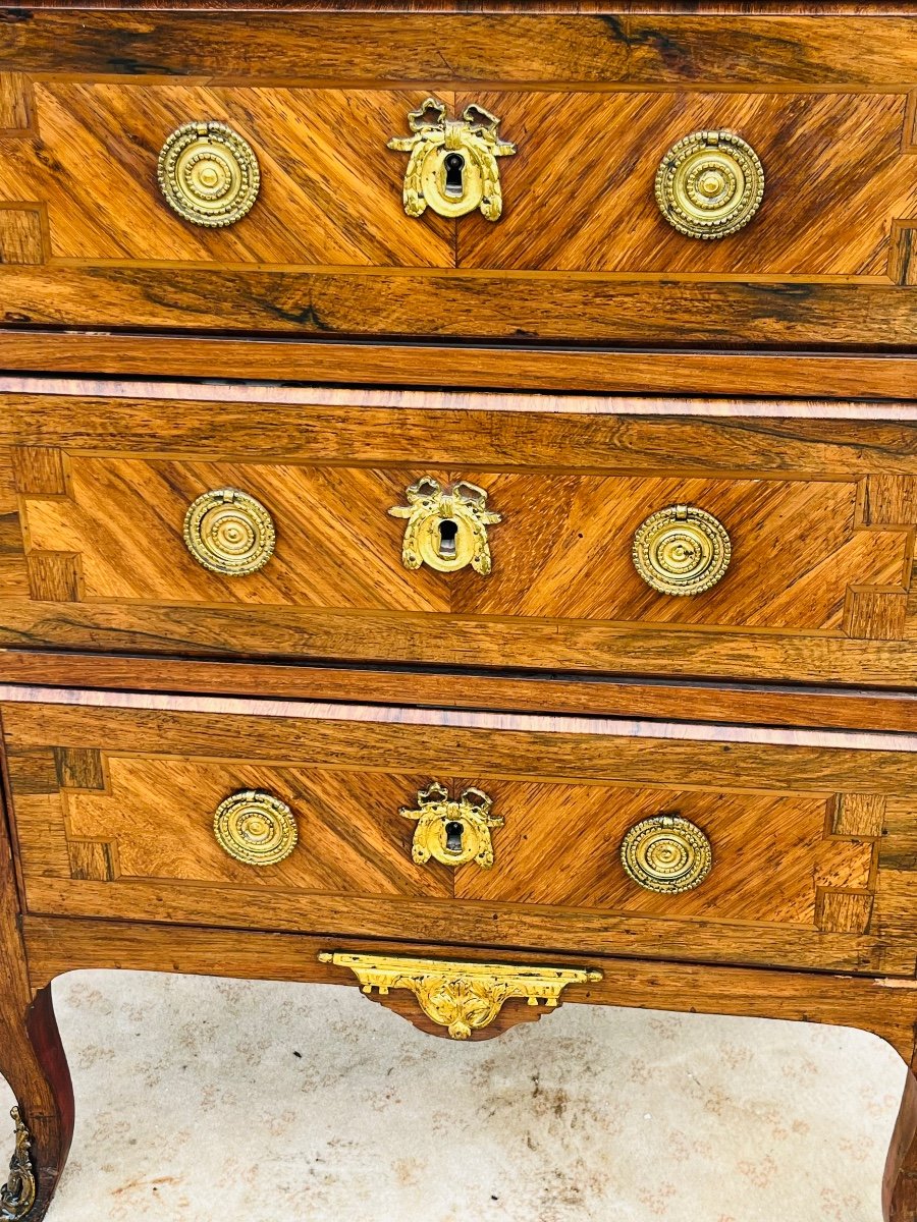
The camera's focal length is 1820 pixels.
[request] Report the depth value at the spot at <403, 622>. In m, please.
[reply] About 1.099 m.
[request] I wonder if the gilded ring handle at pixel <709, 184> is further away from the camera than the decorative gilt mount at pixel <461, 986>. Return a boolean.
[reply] False
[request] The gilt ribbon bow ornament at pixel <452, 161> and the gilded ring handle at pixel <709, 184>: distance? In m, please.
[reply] About 0.140 m.
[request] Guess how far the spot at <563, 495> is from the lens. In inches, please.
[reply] About 41.7 in.
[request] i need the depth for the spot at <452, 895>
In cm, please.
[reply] About 115.7 cm.
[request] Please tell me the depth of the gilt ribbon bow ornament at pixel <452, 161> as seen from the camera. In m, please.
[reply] About 0.993 m.
